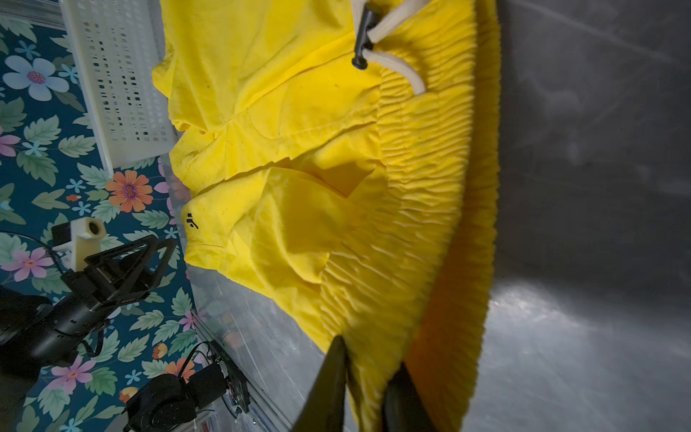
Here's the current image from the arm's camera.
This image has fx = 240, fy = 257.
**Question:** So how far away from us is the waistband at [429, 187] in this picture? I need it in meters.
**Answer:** 0.090 m

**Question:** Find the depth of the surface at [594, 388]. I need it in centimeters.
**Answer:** 9.7 cm

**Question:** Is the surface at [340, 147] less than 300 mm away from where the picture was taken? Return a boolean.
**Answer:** True

